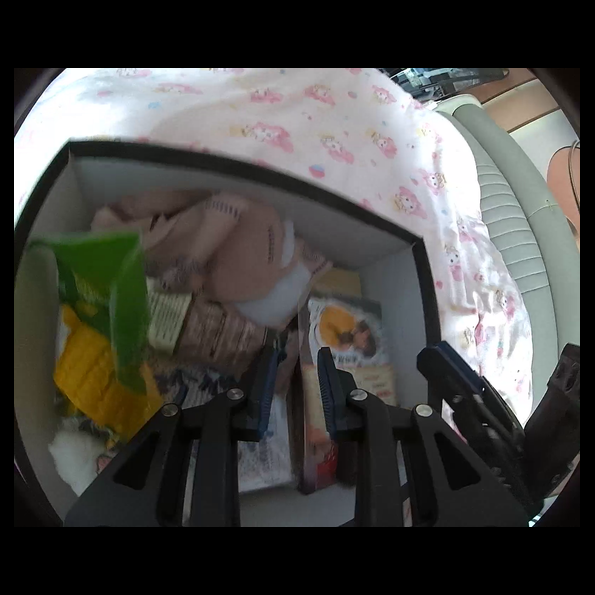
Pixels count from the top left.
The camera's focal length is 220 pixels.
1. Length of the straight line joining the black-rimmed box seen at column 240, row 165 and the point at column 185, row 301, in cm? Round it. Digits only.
8
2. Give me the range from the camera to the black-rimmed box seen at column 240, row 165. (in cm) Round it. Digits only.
10
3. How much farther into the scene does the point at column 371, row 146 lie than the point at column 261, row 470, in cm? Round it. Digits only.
28
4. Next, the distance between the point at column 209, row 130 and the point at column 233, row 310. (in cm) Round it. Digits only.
23
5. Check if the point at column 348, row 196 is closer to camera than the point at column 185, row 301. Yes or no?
no
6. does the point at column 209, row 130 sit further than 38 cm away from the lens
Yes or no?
no
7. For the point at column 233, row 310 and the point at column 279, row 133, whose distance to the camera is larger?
point at column 279, row 133
